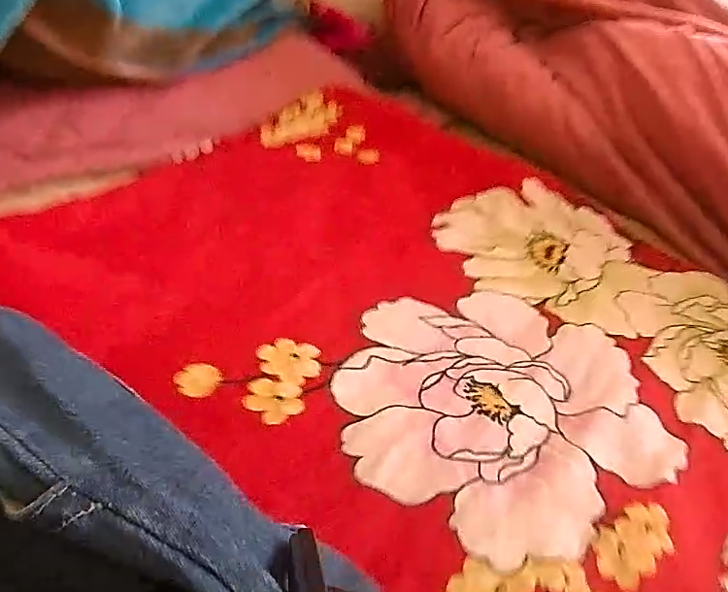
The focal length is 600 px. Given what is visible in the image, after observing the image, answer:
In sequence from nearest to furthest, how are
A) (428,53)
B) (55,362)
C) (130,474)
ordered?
(130,474)
(55,362)
(428,53)

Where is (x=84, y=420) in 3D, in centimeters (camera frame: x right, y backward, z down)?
(-5.4, -10.5, 2.3)

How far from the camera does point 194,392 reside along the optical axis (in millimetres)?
239

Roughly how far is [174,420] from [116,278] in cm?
11.1

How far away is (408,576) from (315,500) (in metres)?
0.044

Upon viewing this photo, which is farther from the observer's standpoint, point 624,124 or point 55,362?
point 624,124

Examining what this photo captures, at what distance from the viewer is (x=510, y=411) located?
0.845ft

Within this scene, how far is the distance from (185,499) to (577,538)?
166 millimetres

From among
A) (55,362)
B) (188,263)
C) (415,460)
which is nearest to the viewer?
(55,362)

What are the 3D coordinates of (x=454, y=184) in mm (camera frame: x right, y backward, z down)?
(68, -436, -83)

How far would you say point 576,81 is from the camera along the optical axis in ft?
1.684

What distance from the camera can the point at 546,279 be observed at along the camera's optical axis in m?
0.356

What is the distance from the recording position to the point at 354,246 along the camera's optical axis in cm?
35.3

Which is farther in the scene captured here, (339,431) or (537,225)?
(537,225)

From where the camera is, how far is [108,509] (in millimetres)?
89

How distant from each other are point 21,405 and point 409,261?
0.263m

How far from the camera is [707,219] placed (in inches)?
16.45

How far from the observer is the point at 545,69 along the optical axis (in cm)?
53.5

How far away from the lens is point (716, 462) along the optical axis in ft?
0.822

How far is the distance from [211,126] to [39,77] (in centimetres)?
15.3

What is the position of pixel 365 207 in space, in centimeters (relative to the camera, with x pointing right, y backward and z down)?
(0.2, -39.5, -5.9)

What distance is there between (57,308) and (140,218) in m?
0.102

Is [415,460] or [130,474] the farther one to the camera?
[415,460]
